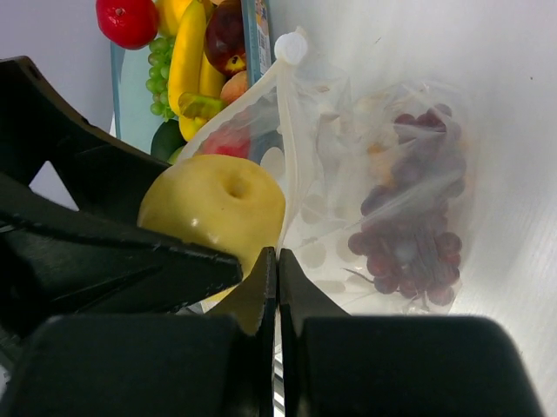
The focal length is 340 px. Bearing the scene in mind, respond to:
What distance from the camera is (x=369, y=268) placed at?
12.27 inches

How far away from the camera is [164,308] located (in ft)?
0.469

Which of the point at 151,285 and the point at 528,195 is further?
the point at 528,195

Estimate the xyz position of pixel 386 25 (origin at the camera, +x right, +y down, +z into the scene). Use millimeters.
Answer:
(110, -196, 354)

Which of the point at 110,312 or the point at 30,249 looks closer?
the point at 30,249

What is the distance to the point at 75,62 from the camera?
58.8 centimetres

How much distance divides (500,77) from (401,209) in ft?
0.478

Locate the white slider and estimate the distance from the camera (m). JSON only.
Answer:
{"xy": [290, 45], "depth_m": 0.180}

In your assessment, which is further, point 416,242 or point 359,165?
point 359,165

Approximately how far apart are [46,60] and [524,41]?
661 millimetres

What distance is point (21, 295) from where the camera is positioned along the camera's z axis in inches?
4.64

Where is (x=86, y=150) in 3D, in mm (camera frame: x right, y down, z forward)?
(-104, -33, 179)

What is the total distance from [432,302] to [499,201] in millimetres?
109

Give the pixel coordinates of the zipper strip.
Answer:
(287, 138)

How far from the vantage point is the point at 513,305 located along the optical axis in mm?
297

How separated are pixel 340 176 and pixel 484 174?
13.1 centimetres

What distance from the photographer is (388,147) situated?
1.097ft

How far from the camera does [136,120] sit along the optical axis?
49.4 cm

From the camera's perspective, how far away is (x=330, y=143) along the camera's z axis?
1.196ft
